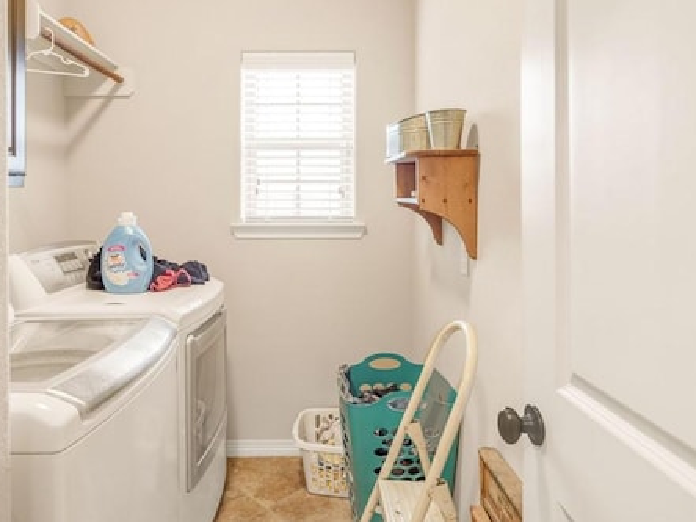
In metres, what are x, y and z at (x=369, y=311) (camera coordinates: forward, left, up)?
(2.66, -0.10, -0.27)

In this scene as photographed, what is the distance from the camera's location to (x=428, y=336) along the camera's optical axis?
227 cm

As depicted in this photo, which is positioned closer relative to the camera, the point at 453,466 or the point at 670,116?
the point at 670,116

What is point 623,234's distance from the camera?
1.97ft

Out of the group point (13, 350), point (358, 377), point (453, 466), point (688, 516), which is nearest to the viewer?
point (688, 516)

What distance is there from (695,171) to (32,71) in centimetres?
250

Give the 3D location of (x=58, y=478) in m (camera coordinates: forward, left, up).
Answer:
(0.76, 0.46, -0.35)

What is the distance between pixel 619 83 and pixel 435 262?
157cm

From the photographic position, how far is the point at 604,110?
2.09 feet

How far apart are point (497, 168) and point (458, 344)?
0.67m

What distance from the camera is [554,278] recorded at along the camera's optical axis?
0.77 meters

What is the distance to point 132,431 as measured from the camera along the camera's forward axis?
1.05m

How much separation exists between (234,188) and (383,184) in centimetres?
77

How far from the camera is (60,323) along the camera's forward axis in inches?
53.5

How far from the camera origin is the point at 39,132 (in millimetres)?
2234

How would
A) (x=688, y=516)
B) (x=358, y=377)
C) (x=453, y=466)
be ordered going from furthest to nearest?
(x=358, y=377) → (x=453, y=466) → (x=688, y=516)

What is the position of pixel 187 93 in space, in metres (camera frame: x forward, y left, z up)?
(2.53, 0.83, 0.86)

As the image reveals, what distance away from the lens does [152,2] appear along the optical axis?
2.50 meters

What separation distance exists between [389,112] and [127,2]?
4.76 feet

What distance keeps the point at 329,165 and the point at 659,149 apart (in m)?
2.20

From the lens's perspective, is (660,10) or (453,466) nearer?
(660,10)

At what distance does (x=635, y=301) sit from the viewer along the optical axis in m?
0.58

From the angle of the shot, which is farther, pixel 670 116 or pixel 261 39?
pixel 261 39
